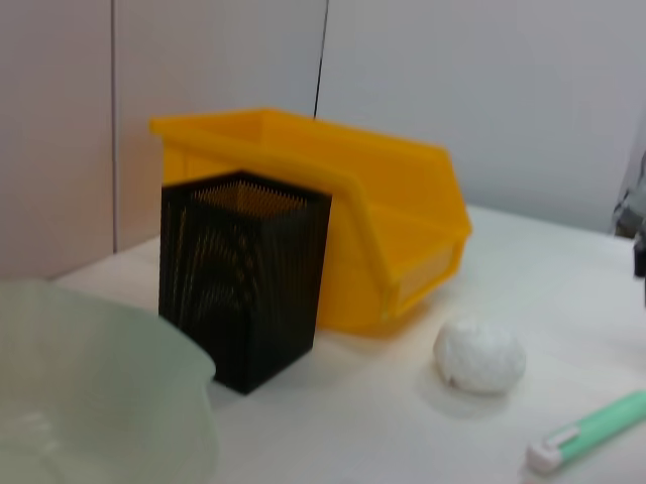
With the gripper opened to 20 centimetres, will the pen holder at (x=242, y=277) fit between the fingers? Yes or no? Yes.
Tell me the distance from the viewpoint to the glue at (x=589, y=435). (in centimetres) 33.4 centimetres.
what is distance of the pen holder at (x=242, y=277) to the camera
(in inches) 12.9 inches.
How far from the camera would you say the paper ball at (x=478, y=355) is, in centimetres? 36.2 centimetres.
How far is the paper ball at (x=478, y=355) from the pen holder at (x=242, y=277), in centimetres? 14.7 centimetres.
